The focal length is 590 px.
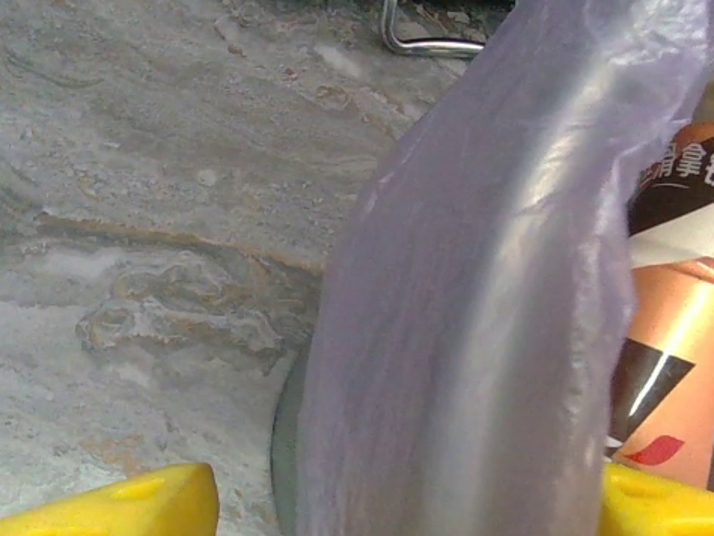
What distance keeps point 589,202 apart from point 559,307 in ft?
0.04

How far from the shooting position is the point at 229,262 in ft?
1.09

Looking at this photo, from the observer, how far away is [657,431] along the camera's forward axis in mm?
92

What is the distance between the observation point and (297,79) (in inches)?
14.41

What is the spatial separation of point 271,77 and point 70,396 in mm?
212

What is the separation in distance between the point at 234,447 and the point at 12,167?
0.616 ft

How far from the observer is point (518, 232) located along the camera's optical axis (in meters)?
0.06

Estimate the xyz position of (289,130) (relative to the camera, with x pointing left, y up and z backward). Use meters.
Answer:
(0.040, 0.083, -0.358)

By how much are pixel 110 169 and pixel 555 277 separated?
0.31 metres

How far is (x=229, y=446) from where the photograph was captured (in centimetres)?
31.4

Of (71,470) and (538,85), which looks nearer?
(538,85)

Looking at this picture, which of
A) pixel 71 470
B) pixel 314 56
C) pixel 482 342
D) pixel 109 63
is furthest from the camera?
pixel 314 56

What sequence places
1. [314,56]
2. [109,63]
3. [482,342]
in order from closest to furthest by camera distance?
[482,342] < [109,63] < [314,56]

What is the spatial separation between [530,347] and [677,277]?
0.182ft

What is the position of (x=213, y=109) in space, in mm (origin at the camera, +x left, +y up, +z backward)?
(84, 93, -348)

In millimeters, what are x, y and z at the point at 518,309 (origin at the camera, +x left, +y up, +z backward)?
(-17, -4, -60)

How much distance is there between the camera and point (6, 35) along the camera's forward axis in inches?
12.82

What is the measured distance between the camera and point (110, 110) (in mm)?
332

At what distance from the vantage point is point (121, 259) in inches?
12.55

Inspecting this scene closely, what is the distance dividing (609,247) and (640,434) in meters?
0.05

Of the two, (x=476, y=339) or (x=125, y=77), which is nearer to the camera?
(x=476, y=339)

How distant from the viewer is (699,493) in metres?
0.07

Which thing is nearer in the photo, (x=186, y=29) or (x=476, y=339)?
(x=476, y=339)
